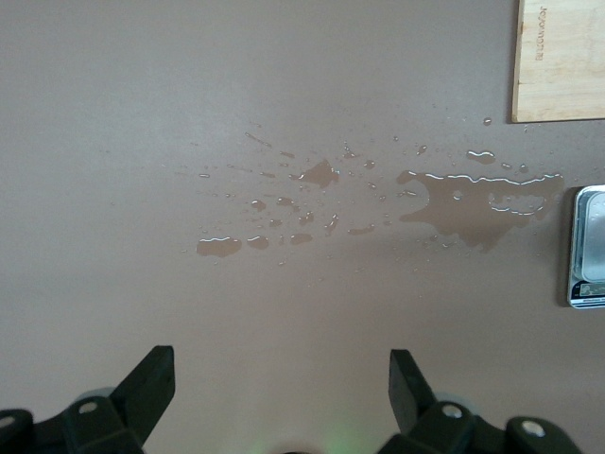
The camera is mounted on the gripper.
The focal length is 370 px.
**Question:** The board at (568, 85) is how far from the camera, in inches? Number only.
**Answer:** 20.9

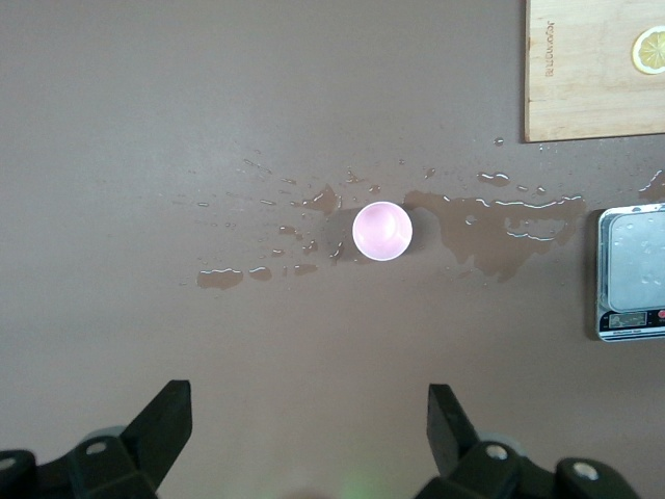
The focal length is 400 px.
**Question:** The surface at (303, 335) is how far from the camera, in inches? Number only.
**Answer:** 25.2

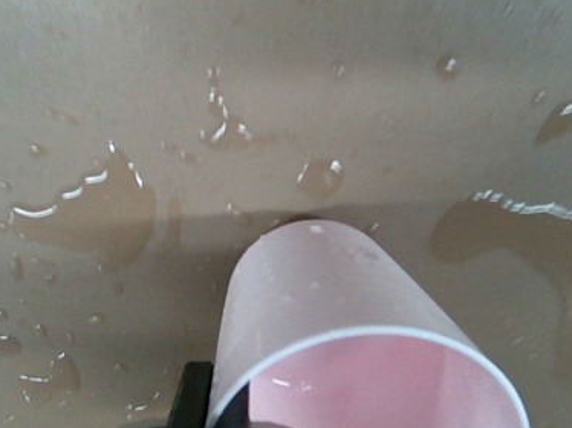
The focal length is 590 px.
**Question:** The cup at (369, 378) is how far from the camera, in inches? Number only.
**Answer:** 8.2

